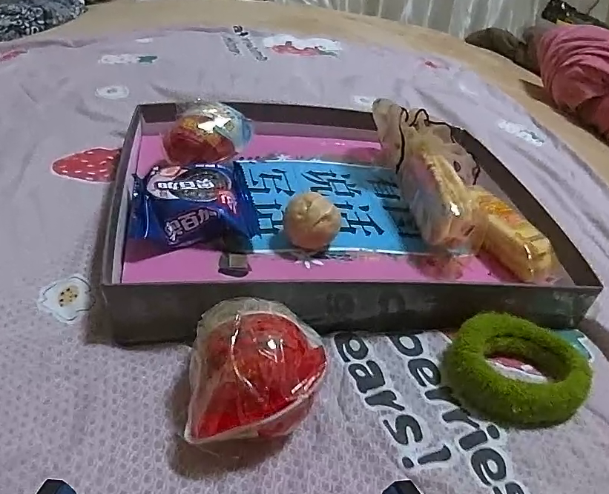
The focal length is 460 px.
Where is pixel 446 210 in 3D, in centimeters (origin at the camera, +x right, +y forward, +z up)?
(8.6, 27.2, 2.5)

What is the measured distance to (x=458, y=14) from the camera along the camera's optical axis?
2552 millimetres

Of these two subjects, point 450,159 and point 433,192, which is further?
point 450,159

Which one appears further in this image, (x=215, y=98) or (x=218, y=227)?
(x=215, y=98)

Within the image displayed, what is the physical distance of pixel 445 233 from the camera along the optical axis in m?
0.273

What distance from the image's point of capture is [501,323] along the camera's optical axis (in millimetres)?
231

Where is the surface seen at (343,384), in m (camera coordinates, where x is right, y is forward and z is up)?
(0.018, 0.203, -0.062)

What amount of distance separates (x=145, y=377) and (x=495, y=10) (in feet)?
10.647

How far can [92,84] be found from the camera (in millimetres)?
462

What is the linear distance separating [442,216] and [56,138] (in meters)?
0.319

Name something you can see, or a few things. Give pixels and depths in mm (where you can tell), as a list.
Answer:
- small round bun [313, 218]: 258 mm
- dark shallow tray [345, 305]: 222 mm
- green fuzzy ring [517, 368]

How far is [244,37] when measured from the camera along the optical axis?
28.76 inches

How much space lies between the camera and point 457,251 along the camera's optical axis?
28.1 centimetres

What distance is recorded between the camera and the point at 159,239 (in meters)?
0.250

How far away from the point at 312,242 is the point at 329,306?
0.053 m

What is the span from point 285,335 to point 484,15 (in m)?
3.163

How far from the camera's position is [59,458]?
0.139 m

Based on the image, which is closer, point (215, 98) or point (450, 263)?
point (450, 263)
